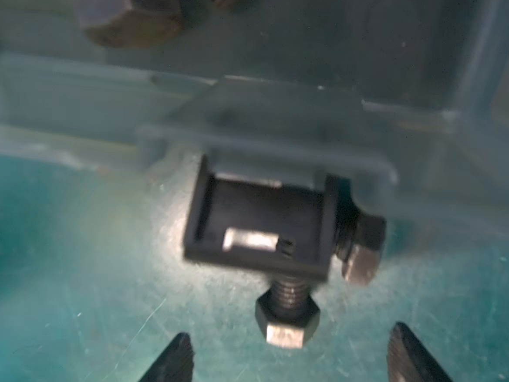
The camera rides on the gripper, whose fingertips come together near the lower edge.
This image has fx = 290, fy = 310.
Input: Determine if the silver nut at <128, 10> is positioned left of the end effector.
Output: yes
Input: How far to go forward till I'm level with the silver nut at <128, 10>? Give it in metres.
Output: around 0.012 meters
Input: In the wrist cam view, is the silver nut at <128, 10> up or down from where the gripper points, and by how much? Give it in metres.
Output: 0.092 meters up
